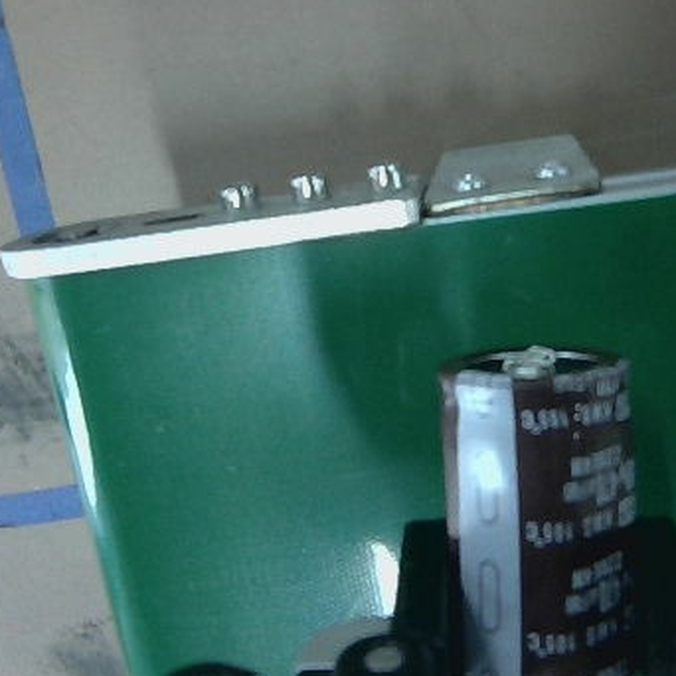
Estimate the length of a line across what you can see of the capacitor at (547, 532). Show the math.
True span ≈ 2.7 cm
Edge pixels: (450, 537), (632, 529)
Span in pixels = √((632 - 450)² + (537 - 529)²) = 182 px
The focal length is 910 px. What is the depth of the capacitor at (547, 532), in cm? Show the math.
Depth = focal length · true span / span in pixels = 910 · 2.7 / 182 = 13.5 cm
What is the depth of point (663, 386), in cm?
17.6
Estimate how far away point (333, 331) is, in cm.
17.5
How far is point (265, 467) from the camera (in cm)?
18.2
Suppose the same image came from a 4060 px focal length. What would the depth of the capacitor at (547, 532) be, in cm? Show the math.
Depth = focal length · true span / span in pixels = 4060 · 2.7 / 182 = 60.2 cm
